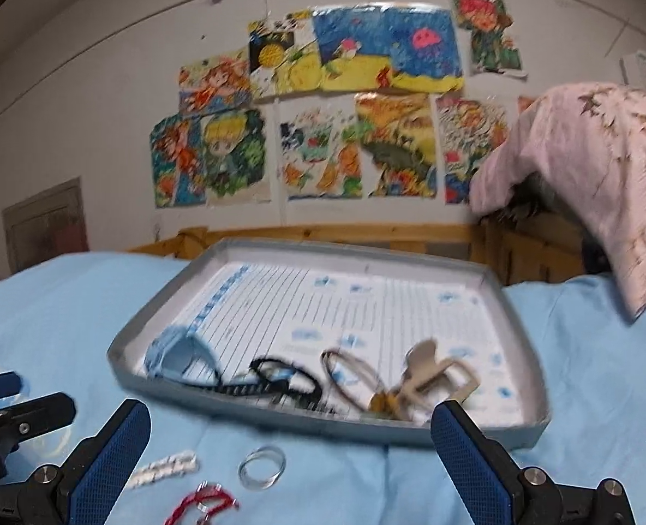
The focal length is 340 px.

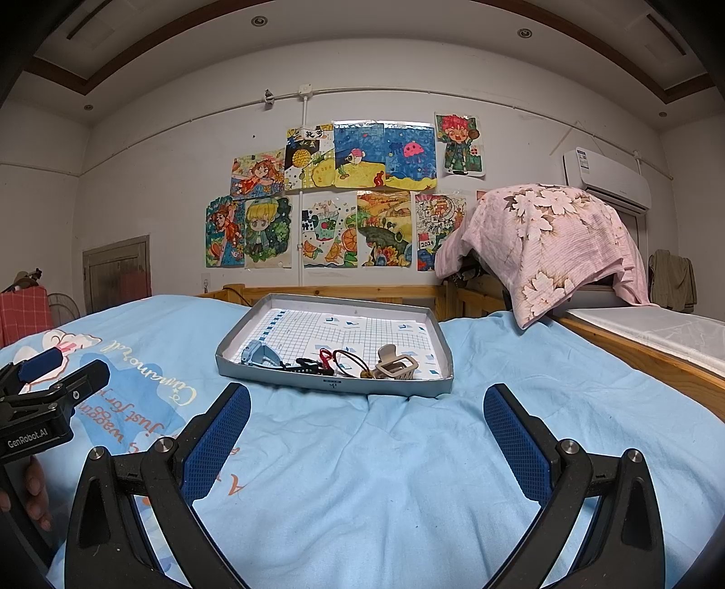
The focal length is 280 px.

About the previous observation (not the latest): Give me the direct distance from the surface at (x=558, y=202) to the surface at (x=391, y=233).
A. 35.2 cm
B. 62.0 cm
B.
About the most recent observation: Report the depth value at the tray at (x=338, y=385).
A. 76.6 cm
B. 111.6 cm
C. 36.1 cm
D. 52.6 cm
C.
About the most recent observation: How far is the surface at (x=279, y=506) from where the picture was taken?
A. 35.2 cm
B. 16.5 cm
B.
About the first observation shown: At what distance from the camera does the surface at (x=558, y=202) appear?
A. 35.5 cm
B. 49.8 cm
B.
